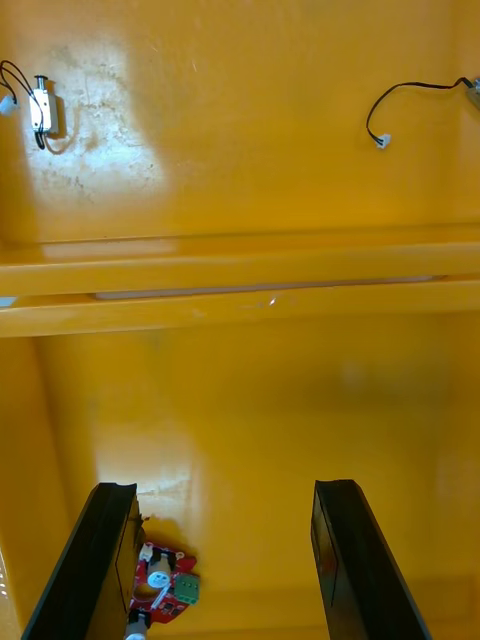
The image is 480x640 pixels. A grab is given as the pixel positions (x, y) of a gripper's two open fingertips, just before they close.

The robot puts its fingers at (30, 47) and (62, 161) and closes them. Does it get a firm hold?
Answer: Yes

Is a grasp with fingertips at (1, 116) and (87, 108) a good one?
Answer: Yes

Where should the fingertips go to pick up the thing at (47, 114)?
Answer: [[33, 45], [55, 163]]

